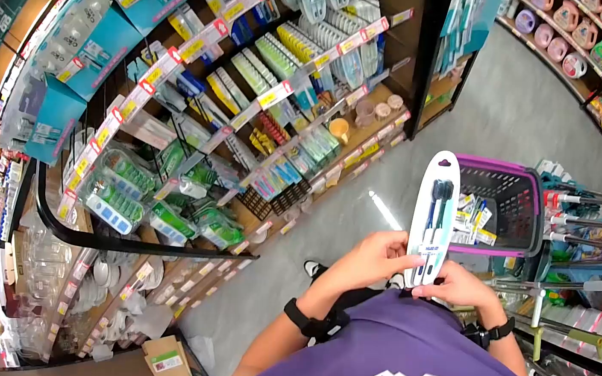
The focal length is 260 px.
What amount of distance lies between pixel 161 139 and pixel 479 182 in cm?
144.1

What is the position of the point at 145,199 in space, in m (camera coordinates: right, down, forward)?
(-0.530, 0.033, 0.780)

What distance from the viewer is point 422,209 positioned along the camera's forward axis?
0.346 metres

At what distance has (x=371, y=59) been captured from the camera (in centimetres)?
82.3

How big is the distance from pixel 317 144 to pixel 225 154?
0.479m

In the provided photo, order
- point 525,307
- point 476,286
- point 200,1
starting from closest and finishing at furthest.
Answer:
point 476,286 < point 200,1 < point 525,307

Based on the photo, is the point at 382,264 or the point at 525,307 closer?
the point at 382,264

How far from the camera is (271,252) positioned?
159.1cm

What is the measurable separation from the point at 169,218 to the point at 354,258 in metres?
0.721

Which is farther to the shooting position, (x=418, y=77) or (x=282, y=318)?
(x=418, y=77)

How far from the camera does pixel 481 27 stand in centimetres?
75.4

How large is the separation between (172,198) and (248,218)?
465 mm

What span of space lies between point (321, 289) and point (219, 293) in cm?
150.9

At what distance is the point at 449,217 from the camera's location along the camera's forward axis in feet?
1.122

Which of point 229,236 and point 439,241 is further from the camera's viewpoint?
point 229,236

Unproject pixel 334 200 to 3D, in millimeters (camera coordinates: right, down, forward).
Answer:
(201, 72, 1569)

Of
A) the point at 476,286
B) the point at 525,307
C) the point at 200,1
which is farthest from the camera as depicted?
the point at 525,307

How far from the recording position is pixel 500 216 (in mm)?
1211

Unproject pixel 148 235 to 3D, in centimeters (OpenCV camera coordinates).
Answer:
(-57.1, 16.3, 84.7)

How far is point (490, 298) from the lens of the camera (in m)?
0.324

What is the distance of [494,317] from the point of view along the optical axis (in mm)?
314

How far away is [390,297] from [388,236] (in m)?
0.227

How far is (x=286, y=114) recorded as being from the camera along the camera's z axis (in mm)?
885
